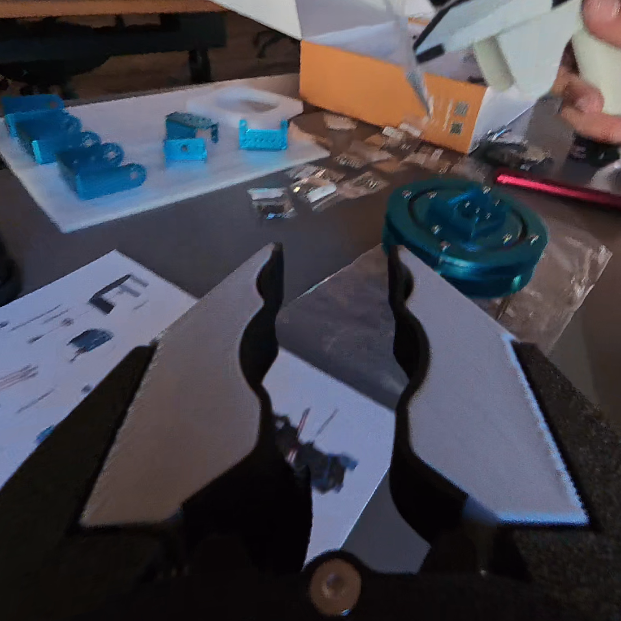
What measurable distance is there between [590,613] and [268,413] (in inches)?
2.02

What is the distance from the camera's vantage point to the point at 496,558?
0.213ft

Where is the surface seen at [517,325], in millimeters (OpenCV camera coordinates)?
(168, 12, 353)

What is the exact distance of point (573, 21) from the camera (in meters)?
0.215

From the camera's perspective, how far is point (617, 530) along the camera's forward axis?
5.9cm

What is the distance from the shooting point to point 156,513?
0.216 feet

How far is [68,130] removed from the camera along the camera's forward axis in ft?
1.762

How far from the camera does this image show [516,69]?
0.724 feet

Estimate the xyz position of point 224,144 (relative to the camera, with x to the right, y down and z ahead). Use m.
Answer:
(-0.101, -0.205, 0.559)

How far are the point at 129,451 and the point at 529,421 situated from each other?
0.213 feet

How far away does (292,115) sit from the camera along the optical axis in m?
0.633

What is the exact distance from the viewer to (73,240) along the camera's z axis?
40.5 cm

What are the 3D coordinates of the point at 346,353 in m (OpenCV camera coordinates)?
(0.028, 0.030, 0.325)

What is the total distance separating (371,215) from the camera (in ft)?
1.519

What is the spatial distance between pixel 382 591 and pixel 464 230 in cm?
29.1
